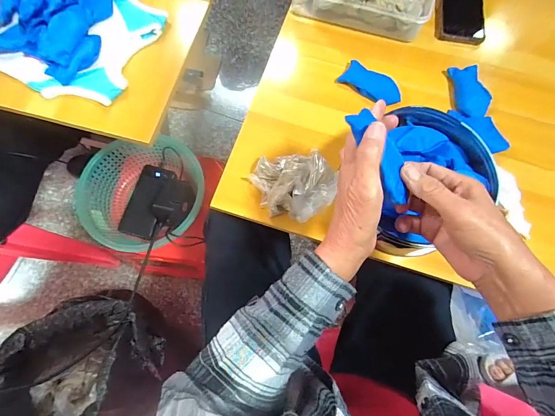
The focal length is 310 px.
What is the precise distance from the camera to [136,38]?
52.4cm

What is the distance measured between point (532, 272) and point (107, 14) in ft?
2.281

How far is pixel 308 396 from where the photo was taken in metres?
0.338

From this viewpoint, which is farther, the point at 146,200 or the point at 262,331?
the point at 146,200

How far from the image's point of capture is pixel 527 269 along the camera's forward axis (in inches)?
9.91

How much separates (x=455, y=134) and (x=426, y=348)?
1.014ft

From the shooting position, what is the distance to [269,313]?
11.23 inches

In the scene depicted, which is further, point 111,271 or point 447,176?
point 111,271

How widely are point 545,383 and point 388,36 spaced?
1.723ft

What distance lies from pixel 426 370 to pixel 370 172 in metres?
0.298

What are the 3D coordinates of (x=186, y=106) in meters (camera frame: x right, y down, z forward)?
(-0.314, -0.349, 1.062)

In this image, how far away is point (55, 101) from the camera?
0.487m

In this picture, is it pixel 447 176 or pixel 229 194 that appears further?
pixel 229 194

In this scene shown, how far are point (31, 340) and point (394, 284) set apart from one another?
0.634 m

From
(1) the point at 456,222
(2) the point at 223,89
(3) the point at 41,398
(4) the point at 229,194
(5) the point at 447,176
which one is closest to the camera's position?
(1) the point at 456,222

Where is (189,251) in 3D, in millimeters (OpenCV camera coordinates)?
(-195, 98, 685)

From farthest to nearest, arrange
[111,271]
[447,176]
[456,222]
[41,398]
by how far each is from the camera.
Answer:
[111,271], [41,398], [447,176], [456,222]

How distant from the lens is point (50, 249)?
72.4 centimetres

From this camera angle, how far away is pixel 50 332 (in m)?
0.568

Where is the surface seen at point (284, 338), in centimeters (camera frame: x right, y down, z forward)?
(0.7, 12.2, 28.7)

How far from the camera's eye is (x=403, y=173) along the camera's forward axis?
0.944 ft

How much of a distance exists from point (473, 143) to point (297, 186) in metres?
0.241

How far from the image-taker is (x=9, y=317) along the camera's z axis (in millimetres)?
887
